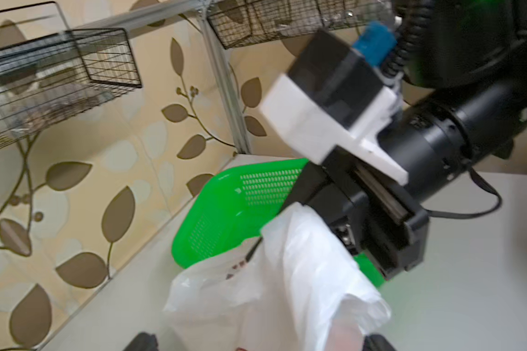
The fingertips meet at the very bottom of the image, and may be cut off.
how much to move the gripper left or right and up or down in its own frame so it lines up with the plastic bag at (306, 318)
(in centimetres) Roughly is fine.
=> 2 right, 3 down
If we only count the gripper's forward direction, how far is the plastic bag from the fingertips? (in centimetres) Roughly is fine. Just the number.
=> 4
